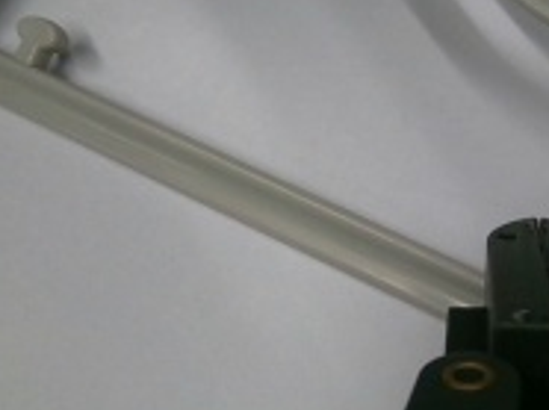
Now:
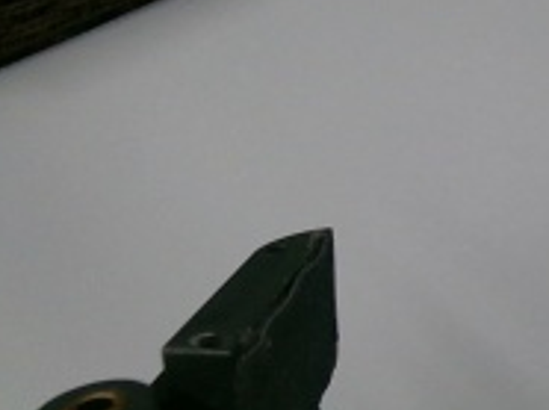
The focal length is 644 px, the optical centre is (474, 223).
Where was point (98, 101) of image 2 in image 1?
out of view
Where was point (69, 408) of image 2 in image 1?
on the gripper
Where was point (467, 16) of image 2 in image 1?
out of view
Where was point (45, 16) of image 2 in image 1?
out of view
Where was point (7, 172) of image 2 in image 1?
out of view
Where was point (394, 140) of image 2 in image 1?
[426, 24]
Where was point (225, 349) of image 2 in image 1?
on the gripper
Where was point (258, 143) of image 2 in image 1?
out of view
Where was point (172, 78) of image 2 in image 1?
out of view
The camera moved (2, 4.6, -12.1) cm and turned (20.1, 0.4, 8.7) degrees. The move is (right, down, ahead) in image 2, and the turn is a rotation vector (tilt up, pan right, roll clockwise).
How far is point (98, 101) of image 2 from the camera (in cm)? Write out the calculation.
In image 1: out of view, so can't triangulate
Estimated depth ≈ 32.2 cm
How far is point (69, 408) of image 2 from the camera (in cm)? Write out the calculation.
In image 1: it moves with the camera, so can't triangulate
Estimated depth ≈ 6.5 cm
